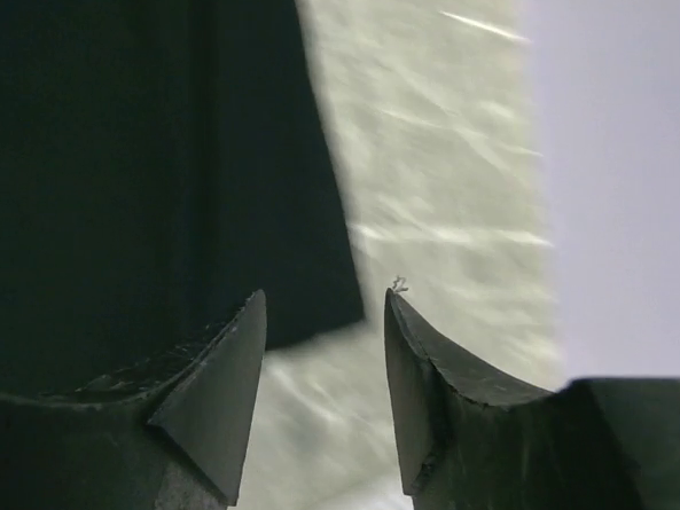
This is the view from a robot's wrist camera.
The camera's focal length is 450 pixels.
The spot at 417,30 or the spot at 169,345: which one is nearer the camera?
The spot at 169,345.
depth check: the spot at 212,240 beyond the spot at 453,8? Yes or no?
No.
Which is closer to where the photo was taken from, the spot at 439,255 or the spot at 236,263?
The spot at 236,263.
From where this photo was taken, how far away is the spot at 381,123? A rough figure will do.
About 29 centimetres.
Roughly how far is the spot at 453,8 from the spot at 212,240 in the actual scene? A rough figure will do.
About 22 centimetres.
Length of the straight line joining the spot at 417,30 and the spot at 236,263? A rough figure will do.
About 19 centimetres.
